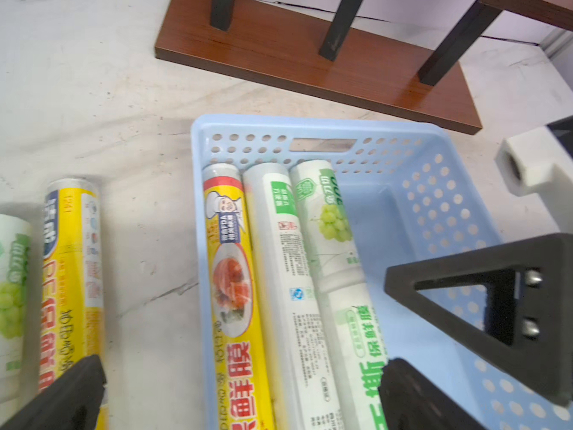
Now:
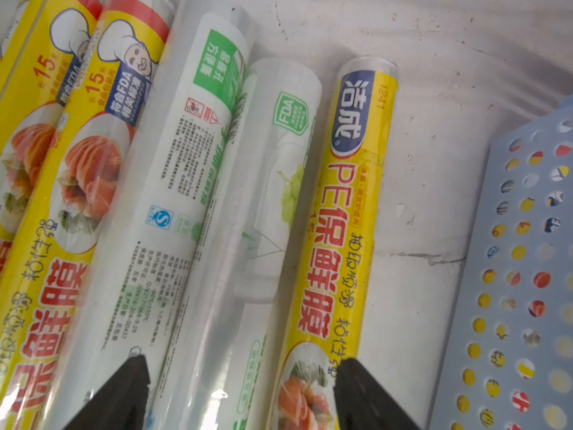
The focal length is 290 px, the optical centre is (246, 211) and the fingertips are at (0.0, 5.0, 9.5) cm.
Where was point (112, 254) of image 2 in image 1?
out of view
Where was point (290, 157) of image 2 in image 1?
out of view
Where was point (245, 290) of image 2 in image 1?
out of view
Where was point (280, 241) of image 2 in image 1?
out of view
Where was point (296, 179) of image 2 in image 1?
[1, 295]
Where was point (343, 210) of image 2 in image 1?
[51, 298]
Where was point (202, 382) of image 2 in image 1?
out of view
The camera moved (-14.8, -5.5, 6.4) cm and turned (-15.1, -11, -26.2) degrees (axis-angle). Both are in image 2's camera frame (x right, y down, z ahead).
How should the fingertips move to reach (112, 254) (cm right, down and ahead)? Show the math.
Match in image 1: out of view, so can't triangulate
Estimated depth ≈ 13.5 cm
Right of the camera = (x - centre x) · depth / focal length = (112 - 246) · 13.5 / 290 = -6.2 cm
Down from the camera = (y - centre y) · depth / focal length = (254 - 211) · 13.5 / 290 = 2.0 cm
Offset = (right, down, depth) - fingertips = (-6.2, 2.0, 13.5) - (0.0, 5.0, 9.5) = (-6.2, -3.0, 4.0) cm
Is that point where the fingertips would close? no
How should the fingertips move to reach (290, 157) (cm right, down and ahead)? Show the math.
Match in image 1: out of view, so can't triangulate
Estimated depth ≈ 15.3 cm
Right of the camera ≈ 2.3 cm
Down from the camera ≈ -2.7 cm
Offset = (right, down, depth) - fingertips = (2.3, -2.7, 15.3) - (0.0, 5.0, 9.5) = (2.3, -7.7, 5.8) cm
Is that point where the fingertips would close? no
